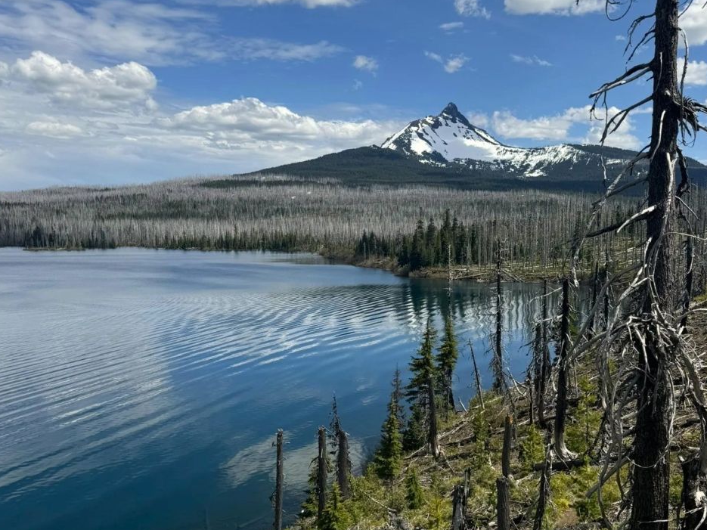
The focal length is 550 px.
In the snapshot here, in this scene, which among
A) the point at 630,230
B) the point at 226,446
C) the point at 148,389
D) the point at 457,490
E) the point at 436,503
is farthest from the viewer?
the point at 148,389

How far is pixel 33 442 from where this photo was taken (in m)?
31.5

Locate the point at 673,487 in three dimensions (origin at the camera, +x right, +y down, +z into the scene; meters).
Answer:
(8.80, 6.12, 15.15)

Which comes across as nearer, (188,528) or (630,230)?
(630,230)

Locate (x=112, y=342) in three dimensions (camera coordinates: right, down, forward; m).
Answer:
(-23.20, 7.50, 53.30)

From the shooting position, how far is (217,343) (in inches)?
2146

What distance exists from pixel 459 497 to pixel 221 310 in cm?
6146

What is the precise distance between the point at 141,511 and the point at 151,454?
18.3 ft

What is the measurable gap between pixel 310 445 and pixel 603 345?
28.3m

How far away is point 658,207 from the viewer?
6.35 meters

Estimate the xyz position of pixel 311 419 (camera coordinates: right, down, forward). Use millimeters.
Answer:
(-2694, 10046, 35826)

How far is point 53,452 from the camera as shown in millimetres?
30497

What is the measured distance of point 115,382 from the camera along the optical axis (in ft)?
138

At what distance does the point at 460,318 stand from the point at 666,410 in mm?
62794

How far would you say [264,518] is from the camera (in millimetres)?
25020

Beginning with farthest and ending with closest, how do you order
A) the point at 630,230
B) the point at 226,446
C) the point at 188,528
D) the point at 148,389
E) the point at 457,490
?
the point at 148,389 → the point at 226,446 → the point at 188,528 → the point at 457,490 → the point at 630,230

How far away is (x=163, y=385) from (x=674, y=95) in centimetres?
4096

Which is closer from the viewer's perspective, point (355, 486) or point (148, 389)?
point (355, 486)

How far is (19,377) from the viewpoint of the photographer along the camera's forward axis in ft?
138

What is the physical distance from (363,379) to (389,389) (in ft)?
9.71

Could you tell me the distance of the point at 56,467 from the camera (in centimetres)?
2909

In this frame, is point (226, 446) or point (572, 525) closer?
point (572, 525)

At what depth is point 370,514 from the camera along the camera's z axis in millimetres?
22671
